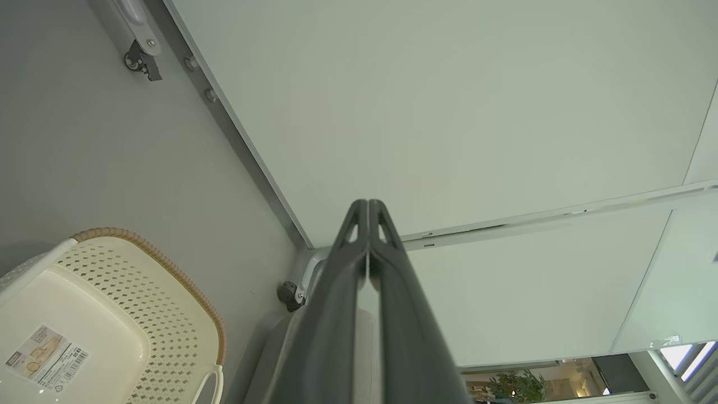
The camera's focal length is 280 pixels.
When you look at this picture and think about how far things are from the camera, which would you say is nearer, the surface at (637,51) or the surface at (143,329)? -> The surface at (143,329).
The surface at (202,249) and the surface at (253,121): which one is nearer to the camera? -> The surface at (202,249).
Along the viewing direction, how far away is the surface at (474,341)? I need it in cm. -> Around 118.6 centimeters.
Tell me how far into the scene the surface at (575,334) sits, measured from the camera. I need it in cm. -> Around 108.7 centimeters.
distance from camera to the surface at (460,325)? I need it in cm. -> Around 112.5 centimeters.
